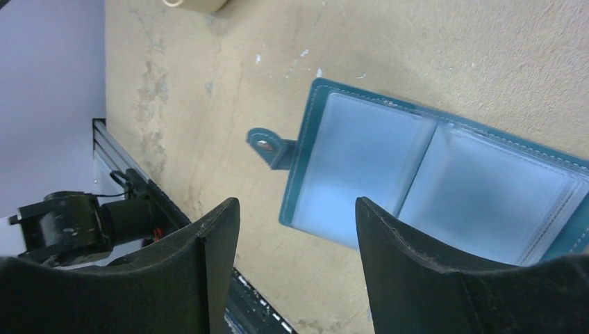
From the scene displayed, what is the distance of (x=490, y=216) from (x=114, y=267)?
16.3 centimetres

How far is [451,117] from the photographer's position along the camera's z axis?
16.4 cm

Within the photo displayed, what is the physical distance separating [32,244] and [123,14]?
0.34 m

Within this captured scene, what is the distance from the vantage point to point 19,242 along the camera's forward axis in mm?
329

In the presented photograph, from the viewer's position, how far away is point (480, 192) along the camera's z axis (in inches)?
6.01

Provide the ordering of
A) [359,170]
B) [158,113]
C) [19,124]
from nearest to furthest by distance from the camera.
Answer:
[359,170] → [158,113] → [19,124]

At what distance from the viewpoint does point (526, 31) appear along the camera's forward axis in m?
0.14

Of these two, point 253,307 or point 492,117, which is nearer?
point 492,117

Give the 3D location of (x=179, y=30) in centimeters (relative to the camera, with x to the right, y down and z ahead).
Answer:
(-14.1, -16.6, 35.0)

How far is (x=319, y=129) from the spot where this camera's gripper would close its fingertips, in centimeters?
5.1

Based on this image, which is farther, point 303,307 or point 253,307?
point 253,307

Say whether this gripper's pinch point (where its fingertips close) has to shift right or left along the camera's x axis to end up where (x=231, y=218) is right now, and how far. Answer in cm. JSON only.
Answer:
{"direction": "left", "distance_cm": 2.8}

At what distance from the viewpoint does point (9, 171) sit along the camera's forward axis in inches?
21.49

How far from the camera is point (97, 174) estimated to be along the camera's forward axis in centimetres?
64.9

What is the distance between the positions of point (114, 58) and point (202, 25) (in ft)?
0.91

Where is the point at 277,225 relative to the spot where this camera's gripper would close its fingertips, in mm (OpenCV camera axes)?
(-20, 35, 133)

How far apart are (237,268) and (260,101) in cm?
18.9

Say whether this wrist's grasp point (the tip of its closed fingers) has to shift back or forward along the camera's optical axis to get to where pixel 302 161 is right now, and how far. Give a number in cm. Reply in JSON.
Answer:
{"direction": "forward", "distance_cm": 3.3}

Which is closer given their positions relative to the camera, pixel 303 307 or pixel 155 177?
pixel 303 307

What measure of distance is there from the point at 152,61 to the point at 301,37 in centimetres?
27.2

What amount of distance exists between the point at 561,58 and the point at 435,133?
0.06 m

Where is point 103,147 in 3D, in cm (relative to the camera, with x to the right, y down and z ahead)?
(-39.3, -5.0, 59.8)

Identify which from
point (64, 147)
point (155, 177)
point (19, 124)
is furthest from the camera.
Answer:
point (64, 147)

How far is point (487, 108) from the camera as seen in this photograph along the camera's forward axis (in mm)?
157

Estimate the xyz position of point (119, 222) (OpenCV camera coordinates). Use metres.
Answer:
(-0.244, 0.068, 0.405)

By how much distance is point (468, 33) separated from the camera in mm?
157

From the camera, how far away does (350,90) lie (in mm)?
172
